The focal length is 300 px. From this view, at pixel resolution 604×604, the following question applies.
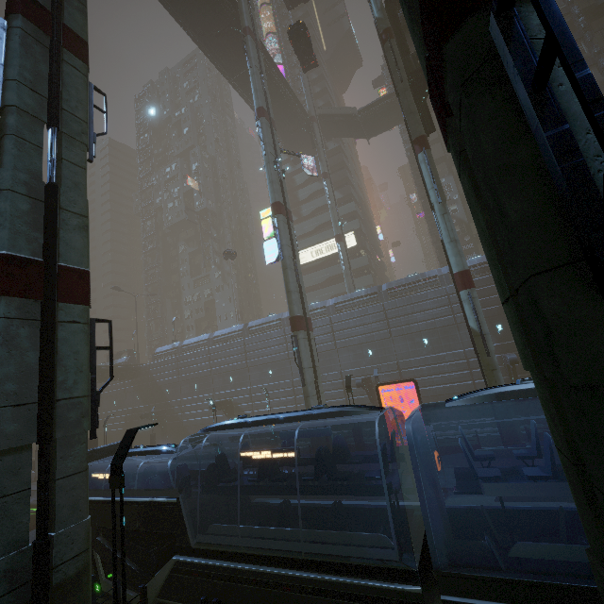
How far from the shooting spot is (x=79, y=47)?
10.8 meters

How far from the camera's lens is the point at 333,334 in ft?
109

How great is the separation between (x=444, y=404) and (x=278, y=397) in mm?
17460

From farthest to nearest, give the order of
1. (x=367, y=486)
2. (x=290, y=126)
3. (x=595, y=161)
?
(x=290, y=126)
(x=367, y=486)
(x=595, y=161)

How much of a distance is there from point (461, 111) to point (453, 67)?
430 millimetres

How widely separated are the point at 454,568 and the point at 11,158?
14.1 meters

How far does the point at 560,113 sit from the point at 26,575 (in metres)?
11.2

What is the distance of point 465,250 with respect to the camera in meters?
38.3

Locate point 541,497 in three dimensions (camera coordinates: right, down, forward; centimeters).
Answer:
(567, 464, 715)

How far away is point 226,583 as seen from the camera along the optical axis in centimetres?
786

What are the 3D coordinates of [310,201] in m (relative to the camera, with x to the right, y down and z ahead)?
(1.54, -17.29, 51.94)

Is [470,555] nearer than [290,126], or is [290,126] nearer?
[470,555]

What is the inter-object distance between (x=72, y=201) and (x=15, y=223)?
5.87 ft

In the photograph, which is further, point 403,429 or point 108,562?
point 403,429

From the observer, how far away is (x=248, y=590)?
755cm

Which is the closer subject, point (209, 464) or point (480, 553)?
point (480, 553)

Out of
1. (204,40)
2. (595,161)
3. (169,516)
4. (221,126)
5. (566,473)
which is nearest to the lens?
(595,161)

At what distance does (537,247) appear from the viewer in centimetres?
248

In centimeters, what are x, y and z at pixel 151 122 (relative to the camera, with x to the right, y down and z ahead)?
(-3763, -4495, 7550)

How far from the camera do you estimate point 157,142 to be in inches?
3014

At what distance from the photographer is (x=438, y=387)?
1093 inches

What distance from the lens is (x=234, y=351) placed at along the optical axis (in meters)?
38.8

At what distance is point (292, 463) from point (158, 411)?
3923cm
